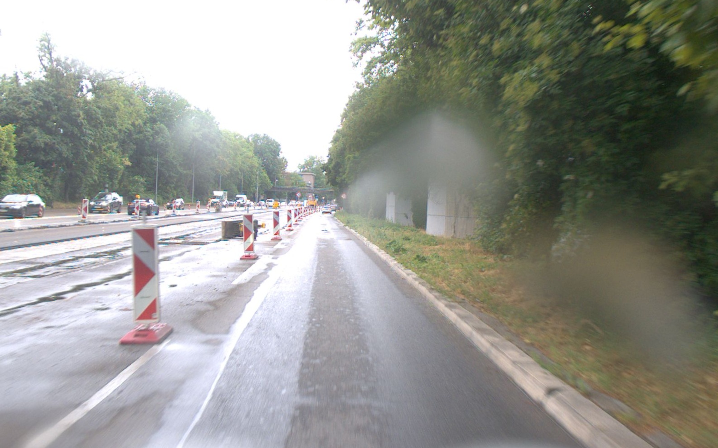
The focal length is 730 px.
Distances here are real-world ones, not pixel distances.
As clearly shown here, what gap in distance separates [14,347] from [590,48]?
6904 millimetres

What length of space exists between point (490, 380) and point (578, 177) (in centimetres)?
284

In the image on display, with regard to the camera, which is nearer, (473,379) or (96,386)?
(96,386)

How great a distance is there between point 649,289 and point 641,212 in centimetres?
85

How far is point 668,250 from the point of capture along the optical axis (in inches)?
331

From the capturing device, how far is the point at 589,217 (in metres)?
8.56

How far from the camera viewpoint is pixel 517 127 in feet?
27.6

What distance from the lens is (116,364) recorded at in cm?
704

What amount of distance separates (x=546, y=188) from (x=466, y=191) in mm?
2751

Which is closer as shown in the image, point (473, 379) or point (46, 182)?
point (473, 379)

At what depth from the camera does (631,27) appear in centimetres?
502

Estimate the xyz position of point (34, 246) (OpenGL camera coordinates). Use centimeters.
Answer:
(-1024, -68, -2306)

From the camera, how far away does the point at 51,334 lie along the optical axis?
335 inches

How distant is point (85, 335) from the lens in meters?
8.47

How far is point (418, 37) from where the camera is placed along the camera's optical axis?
11904mm

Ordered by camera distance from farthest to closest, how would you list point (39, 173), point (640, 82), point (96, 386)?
1. point (39, 173)
2. point (640, 82)
3. point (96, 386)

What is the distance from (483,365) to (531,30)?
3.70m

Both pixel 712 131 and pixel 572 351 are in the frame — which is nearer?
pixel 572 351

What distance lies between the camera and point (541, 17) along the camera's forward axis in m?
8.48

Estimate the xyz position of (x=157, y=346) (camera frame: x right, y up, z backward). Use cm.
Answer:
(-219, -127, -796)

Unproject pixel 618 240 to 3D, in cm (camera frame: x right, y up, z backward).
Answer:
(298, -18, -842)

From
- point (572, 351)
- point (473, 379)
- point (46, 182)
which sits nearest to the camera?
point (473, 379)

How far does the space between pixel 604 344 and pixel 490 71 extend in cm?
337
